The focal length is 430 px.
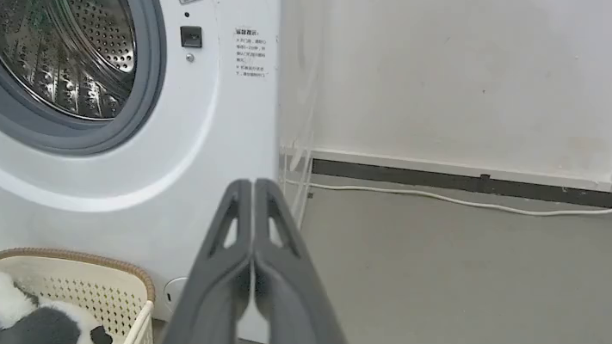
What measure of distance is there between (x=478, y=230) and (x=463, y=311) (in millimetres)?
248

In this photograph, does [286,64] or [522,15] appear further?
[522,15]

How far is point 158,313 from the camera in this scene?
64.3cm

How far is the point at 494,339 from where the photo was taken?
725 millimetres

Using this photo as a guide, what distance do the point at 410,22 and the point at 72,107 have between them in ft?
2.193

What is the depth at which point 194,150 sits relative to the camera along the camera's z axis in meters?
0.494

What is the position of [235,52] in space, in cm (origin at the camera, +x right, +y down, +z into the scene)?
(-7.1, -12.0, 43.0)

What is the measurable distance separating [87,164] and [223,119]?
0.226m

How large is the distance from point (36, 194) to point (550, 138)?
3.303 ft

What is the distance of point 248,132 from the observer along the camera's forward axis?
1.541 feet

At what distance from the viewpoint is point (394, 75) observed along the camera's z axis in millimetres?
969

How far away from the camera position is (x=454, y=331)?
0.734 metres

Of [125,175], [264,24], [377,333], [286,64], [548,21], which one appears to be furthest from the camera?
[548,21]

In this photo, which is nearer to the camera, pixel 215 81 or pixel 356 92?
pixel 215 81

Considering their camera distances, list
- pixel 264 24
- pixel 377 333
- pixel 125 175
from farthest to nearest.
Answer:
1. pixel 377 333
2. pixel 125 175
3. pixel 264 24

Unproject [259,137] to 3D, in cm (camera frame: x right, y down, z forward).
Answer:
(-5.1, -3.9, 47.0)

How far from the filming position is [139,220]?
55.5 cm

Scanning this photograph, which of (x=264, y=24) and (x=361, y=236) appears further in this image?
(x=361, y=236)

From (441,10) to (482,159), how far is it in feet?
1.136

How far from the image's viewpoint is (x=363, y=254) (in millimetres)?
881

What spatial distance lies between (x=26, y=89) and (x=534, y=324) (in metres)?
0.903

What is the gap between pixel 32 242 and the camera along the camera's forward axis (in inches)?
24.28

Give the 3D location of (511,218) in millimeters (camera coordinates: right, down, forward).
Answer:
(454, 106, 1009)
